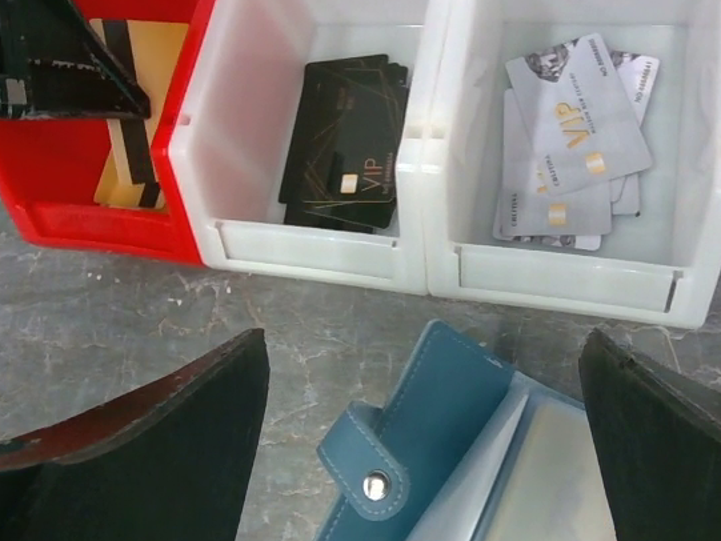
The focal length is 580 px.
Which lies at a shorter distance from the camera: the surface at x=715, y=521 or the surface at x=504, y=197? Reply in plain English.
Checking the surface at x=715, y=521 against the surface at x=504, y=197, the one with less depth is the surface at x=715, y=521.
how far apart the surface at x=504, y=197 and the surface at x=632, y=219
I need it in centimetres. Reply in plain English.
A string stretched from the surface at x=504, y=197 to the surface at x=632, y=219 would measure 6.5 cm.
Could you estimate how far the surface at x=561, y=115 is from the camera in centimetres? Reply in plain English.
Along the camera's viewing axis, the surface at x=561, y=115 is 29.4 cm out.
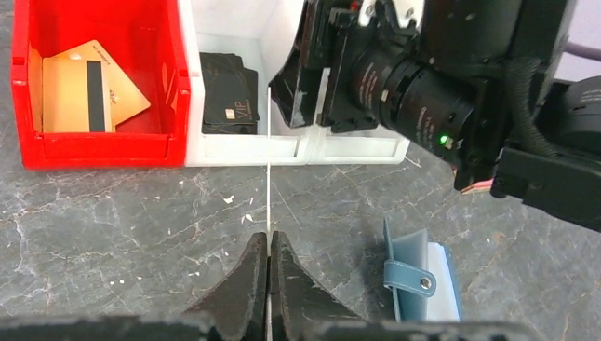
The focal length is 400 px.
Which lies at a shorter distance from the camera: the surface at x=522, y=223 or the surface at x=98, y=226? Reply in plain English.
Checking the surface at x=522, y=223 against the surface at x=98, y=226, the one with less depth is the surface at x=98, y=226.
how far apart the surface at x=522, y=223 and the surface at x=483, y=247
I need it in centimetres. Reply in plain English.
A string stretched from the surface at x=522, y=223 to the surface at x=483, y=247 would measure 9.3 cm.
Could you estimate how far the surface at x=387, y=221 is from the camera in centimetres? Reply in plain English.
Along the camera's viewing axis, the surface at x=387, y=221 is 44.2 cm out.
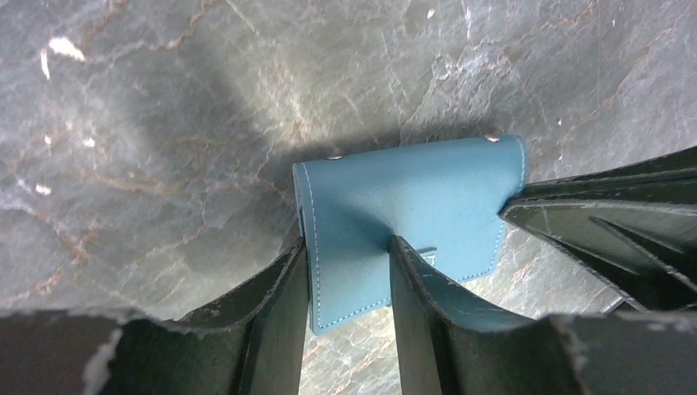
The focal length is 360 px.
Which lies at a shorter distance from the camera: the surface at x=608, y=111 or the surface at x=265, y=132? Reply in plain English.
Checking the surface at x=608, y=111 against the surface at x=265, y=132, the one with less depth is the surface at x=265, y=132.
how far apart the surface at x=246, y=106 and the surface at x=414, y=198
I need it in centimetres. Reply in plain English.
A string stretched from the surface at x=246, y=106 to the surface at x=414, y=198 would measure 7.2 cm.
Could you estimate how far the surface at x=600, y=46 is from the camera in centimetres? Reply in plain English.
Along the camera's viewing axis, the surface at x=600, y=46 is 19.2 cm out.
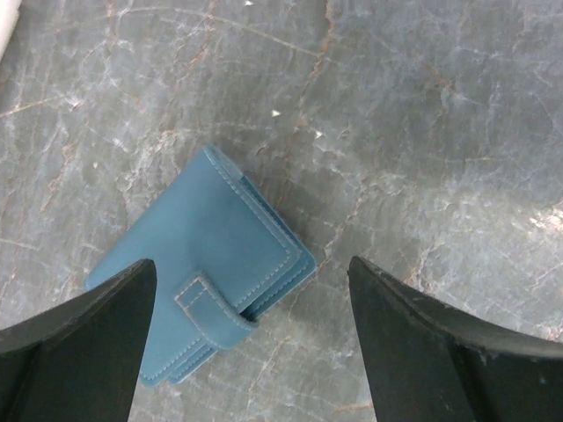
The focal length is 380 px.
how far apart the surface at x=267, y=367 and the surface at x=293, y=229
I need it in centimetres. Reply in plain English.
A string stretched from the surface at x=267, y=367 to the surface at x=293, y=229 would measure 7.2 cm.
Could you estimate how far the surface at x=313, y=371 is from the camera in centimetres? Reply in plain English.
Along the camera's viewing axis, the surface at x=313, y=371 is 18.9 cm out.
